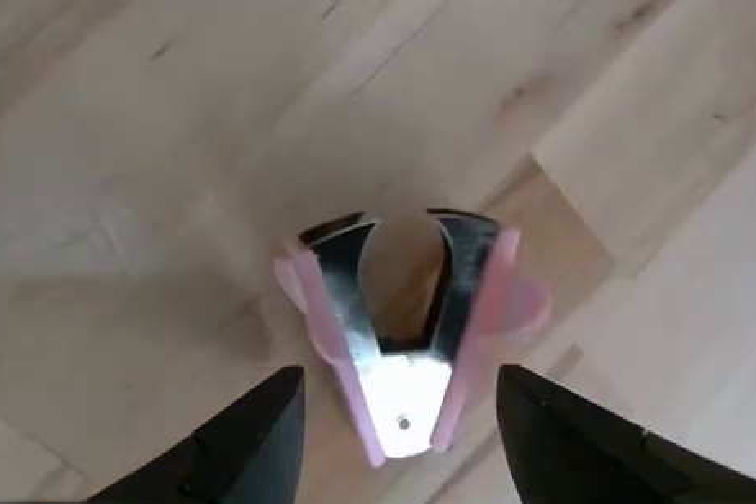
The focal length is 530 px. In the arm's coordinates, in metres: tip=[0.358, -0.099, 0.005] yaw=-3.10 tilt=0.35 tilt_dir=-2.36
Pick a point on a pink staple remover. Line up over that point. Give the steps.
Pink staple remover: pixel (405, 393)
Where the gripper would land: (402, 379)
Error right in the image ≈ 0.001 m
Error up in the image ≈ -0.003 m
Image right, in the arm's axes = (cos(yaw), sin(yaw)) = (cos(-3.10), sin(-3.10)) = (-0.999, -0.042)
Image up, in the arm's axes = (-sin(yaw), cos(yaw)) = (0.042, -0.999)
Move = error right × image right + error up × image up = 0.001 × (-0.999, -0.042) + (-0.003) × (0.042, -0.999) = (-0.001, 0.003) m
Goal = tip + move = (0.358, -0.099) + (-0.001, 0.003) = (0.357, -0.096) m
Length of the move = √((-0.001)² + 0.003²) = 0.003 m
Lined up before moving (within 0.02 m)? 0.003 < 0.02, so yes
